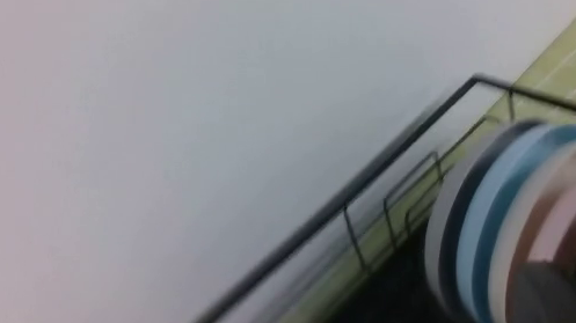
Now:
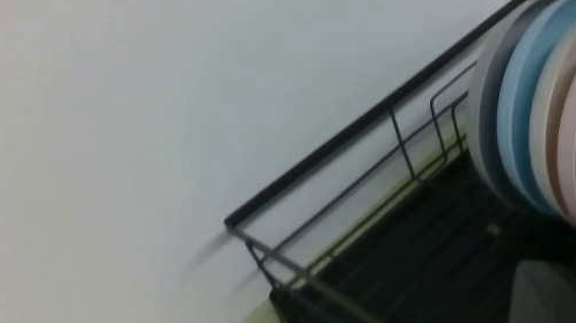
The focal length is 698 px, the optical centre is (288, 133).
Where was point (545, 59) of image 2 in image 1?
[520, 190]
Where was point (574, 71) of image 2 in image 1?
[549, 212]
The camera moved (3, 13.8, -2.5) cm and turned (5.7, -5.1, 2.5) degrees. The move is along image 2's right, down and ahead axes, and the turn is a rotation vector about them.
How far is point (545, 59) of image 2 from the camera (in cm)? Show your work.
In image 1: (520, 190)
Lens distortion: small
With the camera's turn undone = (520, 190) rotated by (-5.7, 5.1, -2.5) degrees = (599, 252)
Disparity in y = 252 - 59 = 193 px
Pixels from centre = 252 - 133 = 119 px
Depth = (focal length * move down - pixels from centre * move ahead) / disparity = (698 * 13.8 - 119 * (-2.5)) / 193 = (9632.4 - (-297.5)) / 193 = 9929.9 / 193 = 51.5 cm
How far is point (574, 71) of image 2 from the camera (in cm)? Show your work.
In image 1: (549, 212)
Lens distortion: small
With the camera's turn undone = (549, 212) rotated by (-5.7, 5.1, -2.5) degrees = (632, 274)
Disparity in y = 274 - 71 = 203 px
Pixels from centre = 274 - 133 = 141 px
Depth = (focal length * move down - pixels from centre * move ahead) / disparity = (698 * 13.8 - 141 * (-2.5)) / 203 = (9632.4 - (-352.5)) / 203 = 9984.9 / 203 = 49.2 cm
